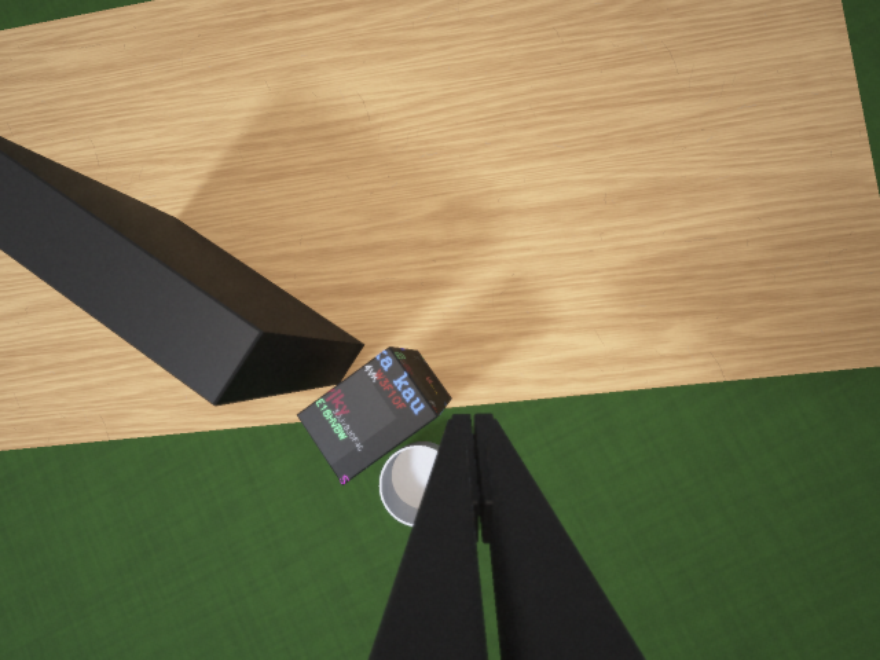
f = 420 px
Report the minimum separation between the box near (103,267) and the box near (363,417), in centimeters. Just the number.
1.2
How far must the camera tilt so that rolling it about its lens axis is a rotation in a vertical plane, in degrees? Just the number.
83
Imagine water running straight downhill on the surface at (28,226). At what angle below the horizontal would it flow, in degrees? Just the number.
0
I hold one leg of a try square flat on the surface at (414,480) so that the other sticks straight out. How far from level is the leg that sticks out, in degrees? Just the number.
90
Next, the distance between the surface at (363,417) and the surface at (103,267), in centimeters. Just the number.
10.7
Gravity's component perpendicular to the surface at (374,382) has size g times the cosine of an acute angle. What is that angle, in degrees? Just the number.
0
